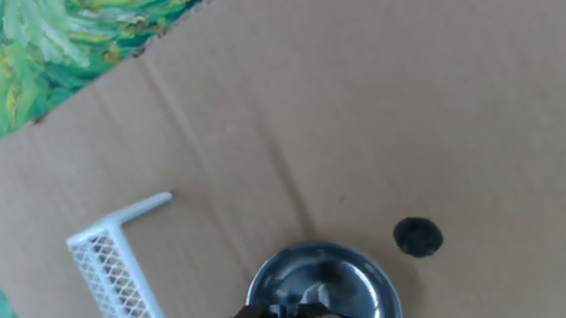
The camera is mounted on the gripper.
Please estimate how far the plate @ (325, 287) lies from the surface at (546, 198). Reply in plain English.
The real-world distance between the plate @ (325, 287) and the surface at (546, 198) is approximately 11.3 cm.
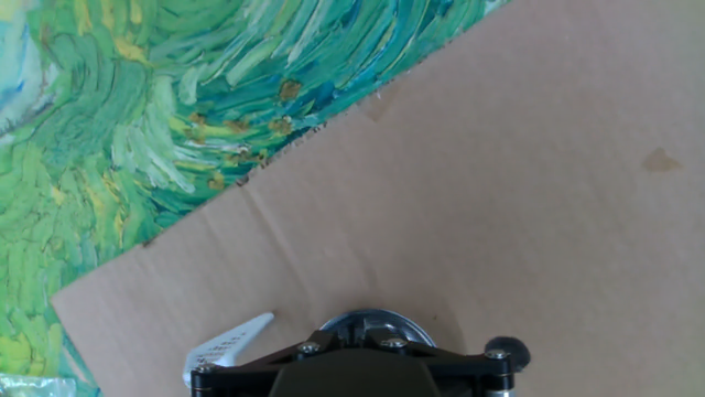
Please estimate how far the surface at (296, 151) lies from the surface at (451, 165). Reply in plain English.
The real-world distance between the surface at (296, 151) and the surface at (451, 165) is approximately 8.5 cm.
